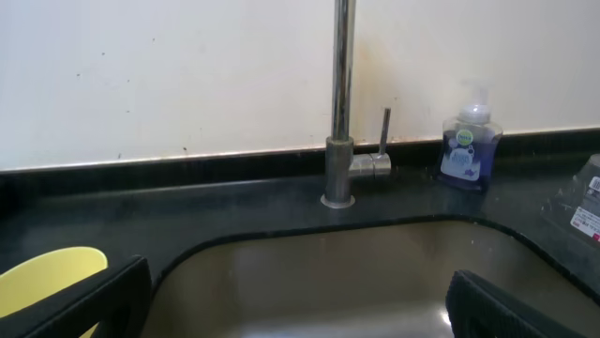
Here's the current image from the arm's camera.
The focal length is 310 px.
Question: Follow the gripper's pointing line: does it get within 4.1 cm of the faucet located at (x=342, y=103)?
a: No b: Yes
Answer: a

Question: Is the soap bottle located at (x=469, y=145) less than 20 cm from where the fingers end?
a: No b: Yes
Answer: a

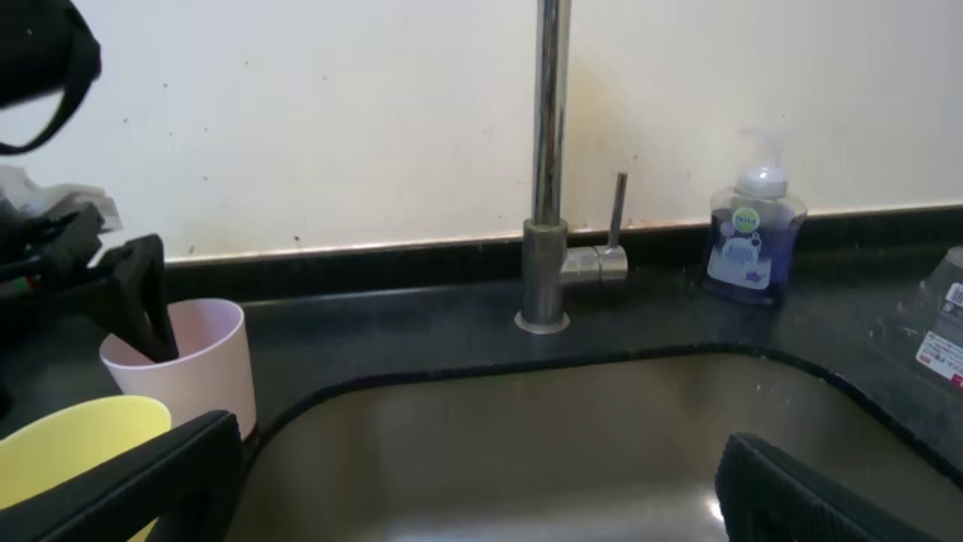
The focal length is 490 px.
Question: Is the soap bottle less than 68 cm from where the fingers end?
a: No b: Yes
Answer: b

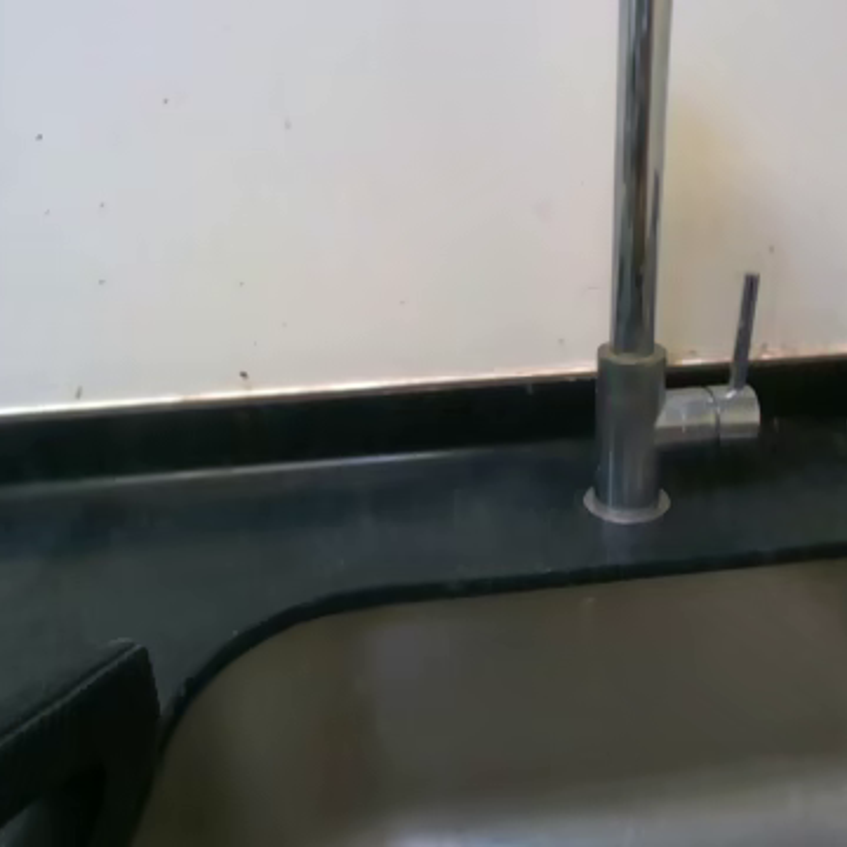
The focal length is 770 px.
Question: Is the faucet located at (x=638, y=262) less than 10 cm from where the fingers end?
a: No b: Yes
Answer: a

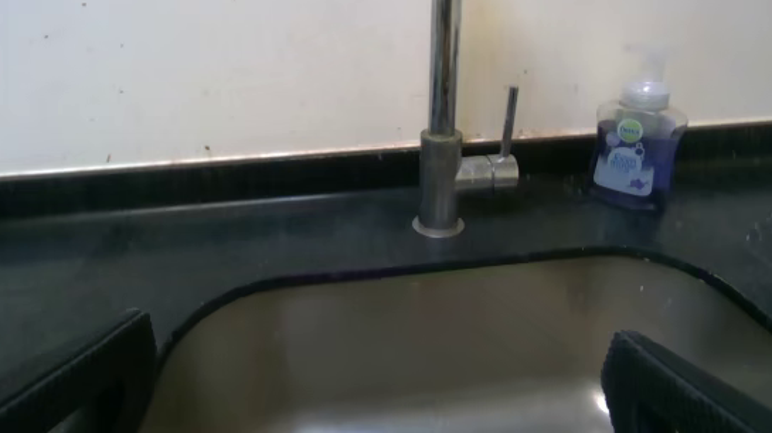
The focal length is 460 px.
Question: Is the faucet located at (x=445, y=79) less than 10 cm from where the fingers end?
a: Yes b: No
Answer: b

